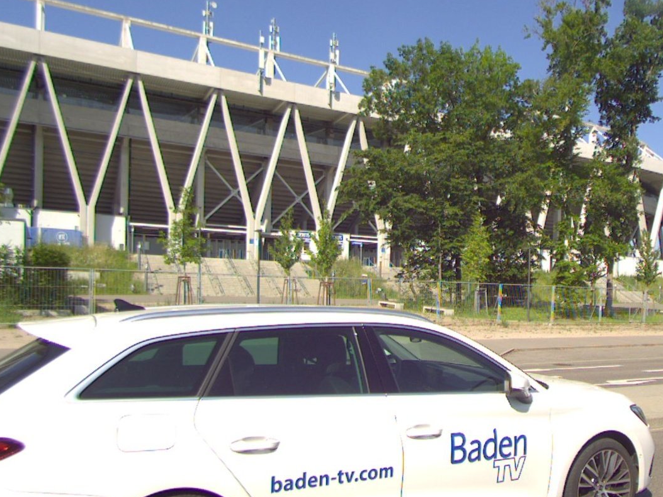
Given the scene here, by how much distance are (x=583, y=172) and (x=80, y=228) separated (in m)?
46.1

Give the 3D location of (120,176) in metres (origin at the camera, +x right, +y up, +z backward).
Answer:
(-22.39, 7.25, -71.52)

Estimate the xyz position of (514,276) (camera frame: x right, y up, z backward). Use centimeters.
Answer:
(1506, -220, -4963)

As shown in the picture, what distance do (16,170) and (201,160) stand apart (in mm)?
19566

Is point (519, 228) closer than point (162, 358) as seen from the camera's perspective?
No

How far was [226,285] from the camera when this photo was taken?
184ft

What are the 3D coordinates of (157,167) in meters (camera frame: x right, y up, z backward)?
(-16.87, 7.56, -65.08)

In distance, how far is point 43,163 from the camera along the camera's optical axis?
7422cm

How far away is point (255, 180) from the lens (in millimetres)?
81039

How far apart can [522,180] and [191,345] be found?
35392mm

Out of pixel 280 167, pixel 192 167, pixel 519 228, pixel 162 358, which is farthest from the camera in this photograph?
pixel 280 167

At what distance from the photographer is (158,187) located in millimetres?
81205

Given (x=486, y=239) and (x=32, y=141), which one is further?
(x=32, y=141)

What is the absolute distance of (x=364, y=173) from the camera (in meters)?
42.4

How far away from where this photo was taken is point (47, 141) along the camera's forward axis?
236 feet

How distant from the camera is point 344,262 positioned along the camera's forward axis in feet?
216

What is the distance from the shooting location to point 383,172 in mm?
42895

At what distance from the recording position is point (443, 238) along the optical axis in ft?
136

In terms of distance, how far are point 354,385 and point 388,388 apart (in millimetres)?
245

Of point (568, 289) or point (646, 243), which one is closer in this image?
point (568, 289)

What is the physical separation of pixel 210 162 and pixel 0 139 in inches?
820

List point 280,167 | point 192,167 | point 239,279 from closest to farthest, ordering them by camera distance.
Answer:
point 239,279 → point 192,167 → point 280,167

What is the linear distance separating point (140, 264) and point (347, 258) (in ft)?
71.1
